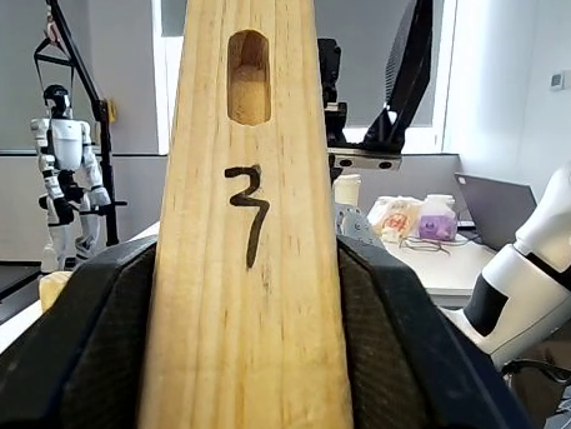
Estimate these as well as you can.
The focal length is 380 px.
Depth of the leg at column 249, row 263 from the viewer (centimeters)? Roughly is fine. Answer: It's roughly 8 centimeters from the lens.
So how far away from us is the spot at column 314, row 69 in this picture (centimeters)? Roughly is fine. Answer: Its depth is about 10 centimeters.
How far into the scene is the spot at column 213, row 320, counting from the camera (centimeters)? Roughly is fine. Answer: The camera is 7 centimeters from the spot at column 213, row 320.
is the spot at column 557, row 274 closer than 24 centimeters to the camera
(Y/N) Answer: N.
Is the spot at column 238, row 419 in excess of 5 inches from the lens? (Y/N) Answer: N.
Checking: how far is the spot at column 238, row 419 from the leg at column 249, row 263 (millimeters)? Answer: I get 29 millimeters.
